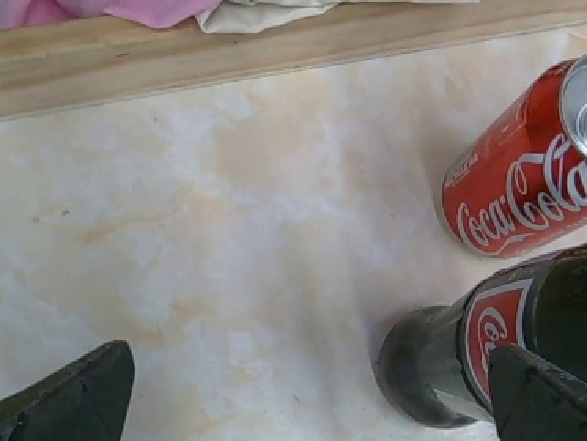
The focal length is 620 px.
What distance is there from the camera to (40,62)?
0.297 meters

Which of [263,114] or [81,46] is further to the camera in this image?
[263,114]

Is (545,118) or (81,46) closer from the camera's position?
(545,118)

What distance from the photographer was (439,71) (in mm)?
369

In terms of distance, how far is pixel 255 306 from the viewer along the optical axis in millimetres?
311

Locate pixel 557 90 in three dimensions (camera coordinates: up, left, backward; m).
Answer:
(0.050, -0.102, -0.239)

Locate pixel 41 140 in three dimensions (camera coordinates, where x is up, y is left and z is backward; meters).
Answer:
(0.040, 0.129, -0.321)

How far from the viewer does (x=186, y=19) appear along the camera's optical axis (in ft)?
0.942

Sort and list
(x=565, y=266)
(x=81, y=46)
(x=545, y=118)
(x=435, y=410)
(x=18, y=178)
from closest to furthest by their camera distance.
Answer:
(x=565, y=266), (x=545, y=118), (x=435, y=410), (x=81, y=46), (x=18, y=178)

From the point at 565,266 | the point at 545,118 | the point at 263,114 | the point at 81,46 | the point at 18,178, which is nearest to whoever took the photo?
the point at 565,266

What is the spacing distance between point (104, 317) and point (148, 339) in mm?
24

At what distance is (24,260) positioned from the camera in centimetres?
30.2

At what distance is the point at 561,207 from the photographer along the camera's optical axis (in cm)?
25.6

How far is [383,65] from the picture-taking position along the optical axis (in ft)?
1.196

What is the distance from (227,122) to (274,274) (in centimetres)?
8.8

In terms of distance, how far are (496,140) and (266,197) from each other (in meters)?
0.120

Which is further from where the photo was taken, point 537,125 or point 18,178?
point 18,178

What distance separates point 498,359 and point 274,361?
179 millimetres

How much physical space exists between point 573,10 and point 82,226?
1.010 ft

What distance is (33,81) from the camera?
312 millimetres

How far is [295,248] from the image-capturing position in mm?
324

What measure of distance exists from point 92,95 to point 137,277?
10.1cm

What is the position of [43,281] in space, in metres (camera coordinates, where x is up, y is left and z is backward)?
(-0.030, 0.122, -0.300)
